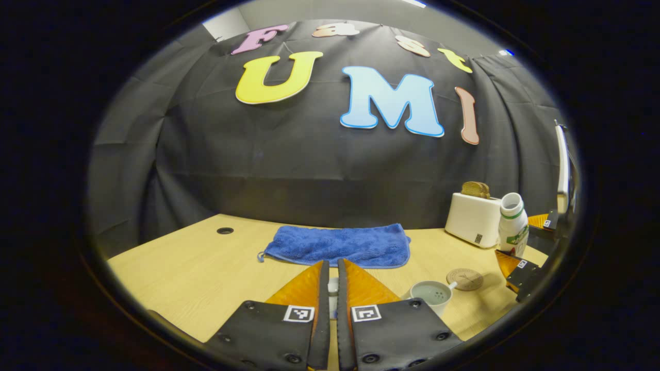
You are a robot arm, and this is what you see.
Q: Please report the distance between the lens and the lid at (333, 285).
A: Approximately 3.9 inches
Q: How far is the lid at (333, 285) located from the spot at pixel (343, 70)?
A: Approximately 28.1 inches
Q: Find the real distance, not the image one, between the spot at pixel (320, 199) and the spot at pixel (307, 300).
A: Approximately 18.4 inches
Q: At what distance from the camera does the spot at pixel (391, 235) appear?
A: Approximately 16.5 inches
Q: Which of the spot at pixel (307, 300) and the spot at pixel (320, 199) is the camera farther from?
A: The spot at pixel (320, 199)
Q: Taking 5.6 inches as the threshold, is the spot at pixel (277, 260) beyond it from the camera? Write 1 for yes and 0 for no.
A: 1
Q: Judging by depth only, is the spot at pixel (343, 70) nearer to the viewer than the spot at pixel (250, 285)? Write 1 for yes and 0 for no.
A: 0
